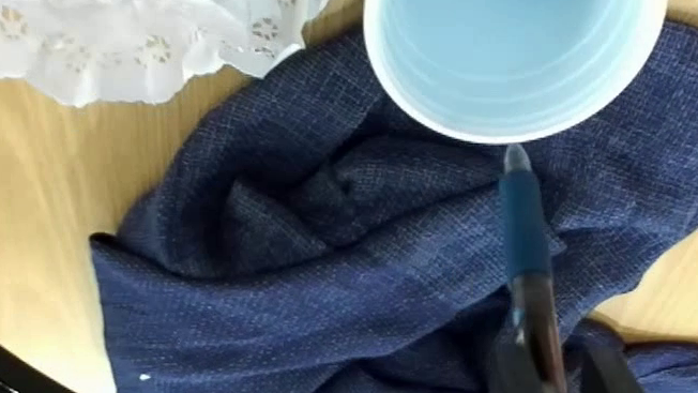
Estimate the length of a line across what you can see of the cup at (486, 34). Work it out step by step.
Real span ≈ 9.7 cm
Edges: (364, 34), (658, 34)
Span in pixels = 658 − 364 = 294 px
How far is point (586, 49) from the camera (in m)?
0.29
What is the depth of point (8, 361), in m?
1.00
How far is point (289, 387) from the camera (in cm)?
50.7
